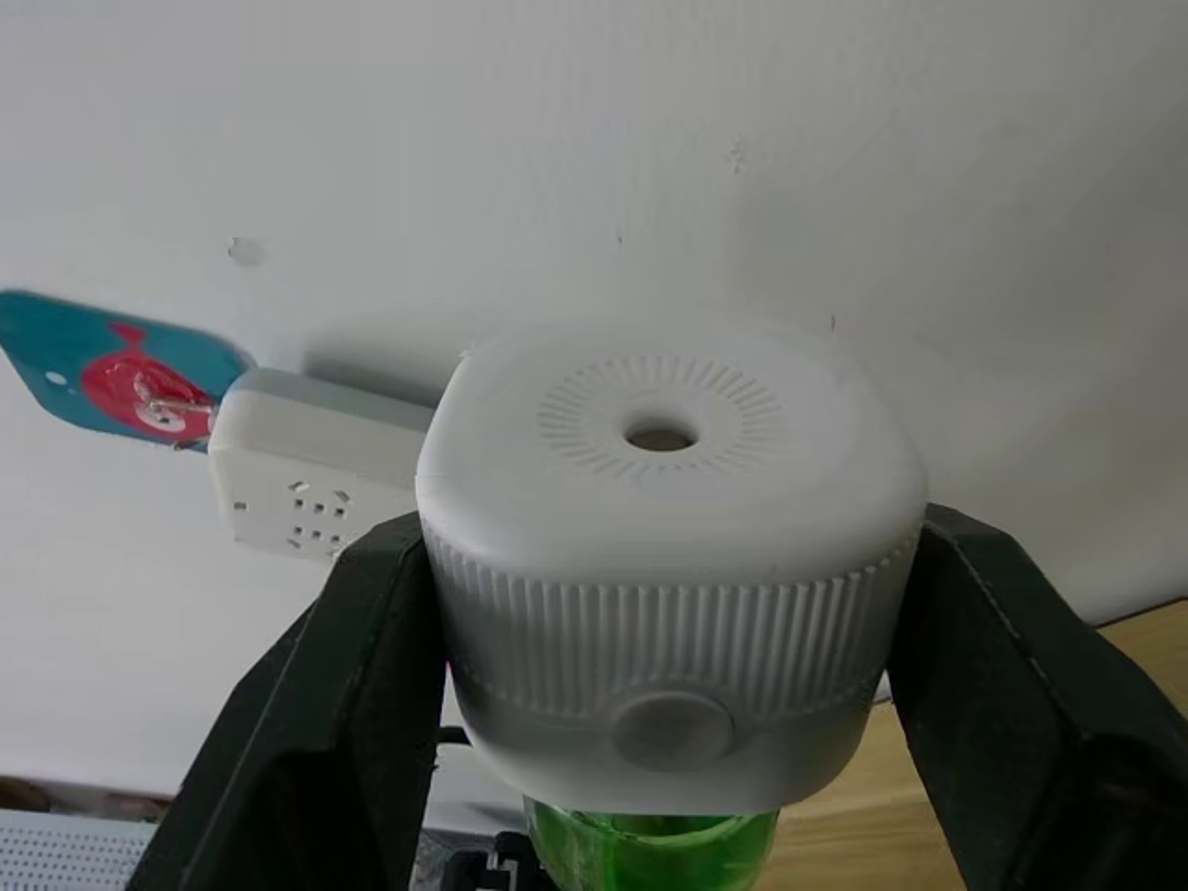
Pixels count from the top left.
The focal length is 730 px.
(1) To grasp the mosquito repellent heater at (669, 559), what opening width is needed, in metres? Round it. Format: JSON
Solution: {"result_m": 0.05}
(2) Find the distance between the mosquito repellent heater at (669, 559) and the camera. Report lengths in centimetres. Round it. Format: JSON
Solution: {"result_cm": 7}
